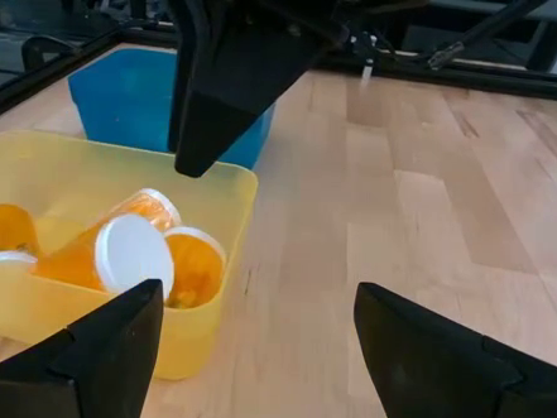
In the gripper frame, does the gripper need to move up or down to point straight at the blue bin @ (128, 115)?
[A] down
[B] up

B

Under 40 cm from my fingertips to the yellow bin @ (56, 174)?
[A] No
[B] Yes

B

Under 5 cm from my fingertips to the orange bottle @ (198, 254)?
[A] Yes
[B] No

B

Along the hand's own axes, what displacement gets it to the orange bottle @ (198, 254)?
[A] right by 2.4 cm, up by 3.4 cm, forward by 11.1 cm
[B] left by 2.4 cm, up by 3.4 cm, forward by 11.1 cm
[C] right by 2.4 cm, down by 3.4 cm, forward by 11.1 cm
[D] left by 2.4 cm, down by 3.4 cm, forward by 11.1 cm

D

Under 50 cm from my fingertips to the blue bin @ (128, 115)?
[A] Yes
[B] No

A

